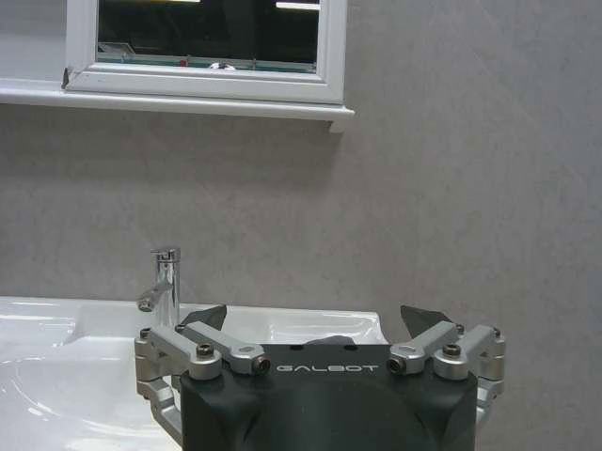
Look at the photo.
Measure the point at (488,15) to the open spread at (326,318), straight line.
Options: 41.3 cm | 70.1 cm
70.1 cm
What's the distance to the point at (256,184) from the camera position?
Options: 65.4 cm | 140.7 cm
65.4 cm
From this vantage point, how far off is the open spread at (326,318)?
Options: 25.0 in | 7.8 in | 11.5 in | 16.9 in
25.0 in
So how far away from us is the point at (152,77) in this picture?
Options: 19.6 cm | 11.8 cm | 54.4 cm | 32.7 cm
54.4 cm
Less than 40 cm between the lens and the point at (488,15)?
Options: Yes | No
No
